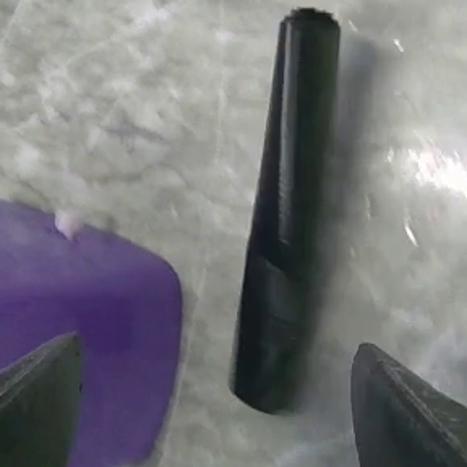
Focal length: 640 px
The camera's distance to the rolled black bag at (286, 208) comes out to 20.1 cm.
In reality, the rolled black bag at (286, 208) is 2.1 cm wide.
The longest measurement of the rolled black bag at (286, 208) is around 13.0 cm.
